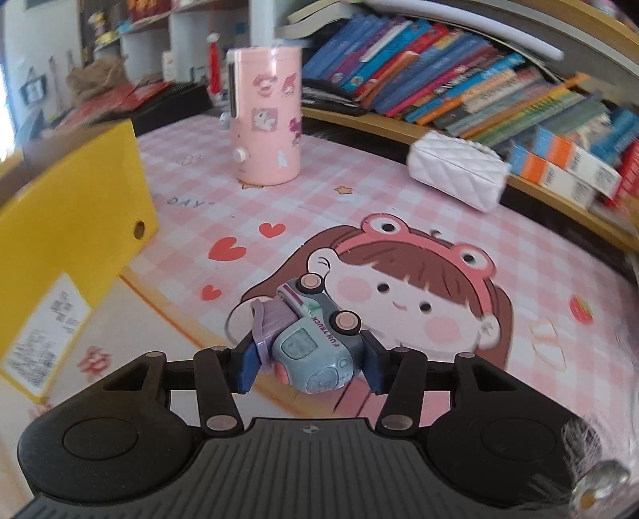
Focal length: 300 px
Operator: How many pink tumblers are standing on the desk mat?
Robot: There is one pink tumbler on the desk mat.
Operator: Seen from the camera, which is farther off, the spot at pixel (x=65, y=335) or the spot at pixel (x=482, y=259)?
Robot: I'd go with the spot at pixel (x=482, y=259).
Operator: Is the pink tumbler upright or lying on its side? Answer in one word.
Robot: Upright
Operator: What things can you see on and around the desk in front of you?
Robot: I can see a toy vehicle in my gripper, a pink tumbler, a yellow box-like holder, a white quilted pouch, a row of books and a pink checked mat with a cartoon girl on it.
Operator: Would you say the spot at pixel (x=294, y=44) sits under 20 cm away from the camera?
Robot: no
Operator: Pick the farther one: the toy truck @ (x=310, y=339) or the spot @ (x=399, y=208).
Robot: The spot @ (x=399, y=208) lies farther out.
